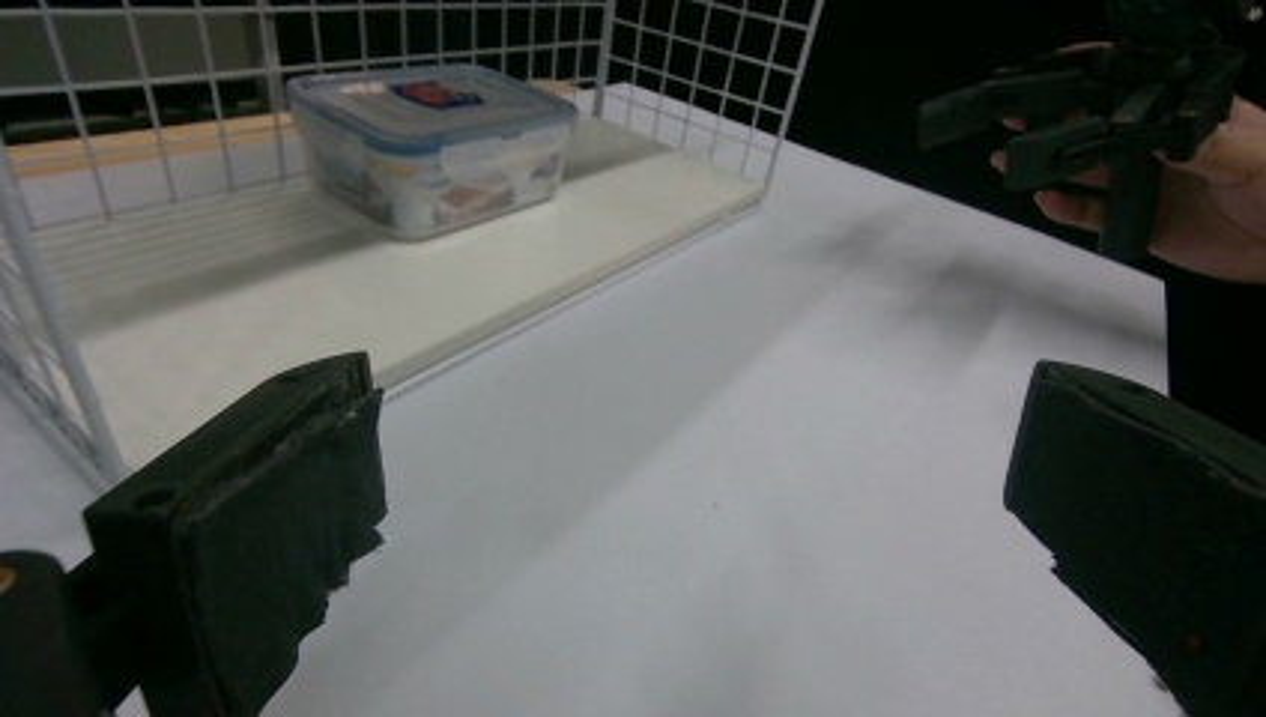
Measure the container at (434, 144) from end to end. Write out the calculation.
True span ≈ 12.5 cm
Opposite edges: (308, 162), (567, 141)
Span in pixels = sqrt((567 - 308)^2 + (162 - 141)^2) = 260 px
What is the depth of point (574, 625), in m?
0.18
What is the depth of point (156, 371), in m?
0.21
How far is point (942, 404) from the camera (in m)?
0.30
